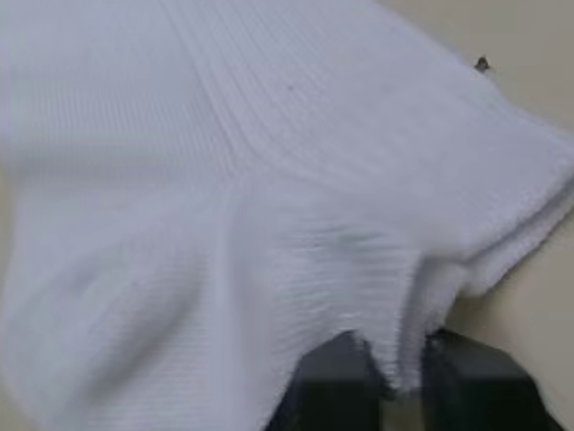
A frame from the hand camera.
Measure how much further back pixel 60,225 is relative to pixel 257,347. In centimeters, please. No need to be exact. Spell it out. Three centimetres.
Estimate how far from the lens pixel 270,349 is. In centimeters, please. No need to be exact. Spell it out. Ten centimetres.
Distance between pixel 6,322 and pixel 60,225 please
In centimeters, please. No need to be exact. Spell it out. Two centimetres.
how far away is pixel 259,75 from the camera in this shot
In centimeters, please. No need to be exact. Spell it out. Fifteen centimetres.
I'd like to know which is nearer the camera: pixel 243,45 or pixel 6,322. Pixel 6,322.
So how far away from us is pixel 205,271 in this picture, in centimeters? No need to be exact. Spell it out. Twelve centimetres.
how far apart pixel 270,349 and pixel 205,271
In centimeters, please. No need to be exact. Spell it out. Two centimetres.
